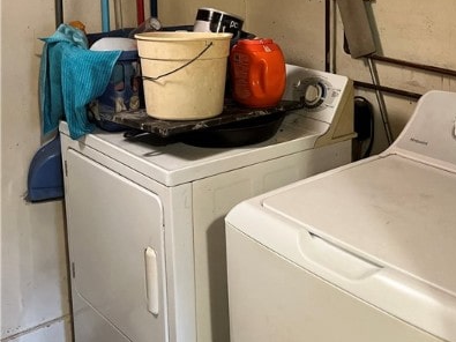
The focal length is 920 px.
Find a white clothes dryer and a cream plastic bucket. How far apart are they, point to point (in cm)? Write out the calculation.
White clothes dryer: at (176, 267), depth: about 228.0 cm
Cream plastic bucket: at (184, 73), depth: about 231.1 cm
Gap in the image plane: about 48.1 cm
Depth gap = 231.1 - 228.0 = 3.1 cm
Total distance = sqrt(gap in the image plane^2 + depth gap^2) = sqrt(48.1^2 + 3.1^2) = 48.2 cm
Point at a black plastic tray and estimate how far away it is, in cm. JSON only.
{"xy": [200, 125], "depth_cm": 232.8}
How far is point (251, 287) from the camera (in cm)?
204.2
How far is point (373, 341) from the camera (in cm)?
179.4
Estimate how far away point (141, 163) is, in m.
2.327
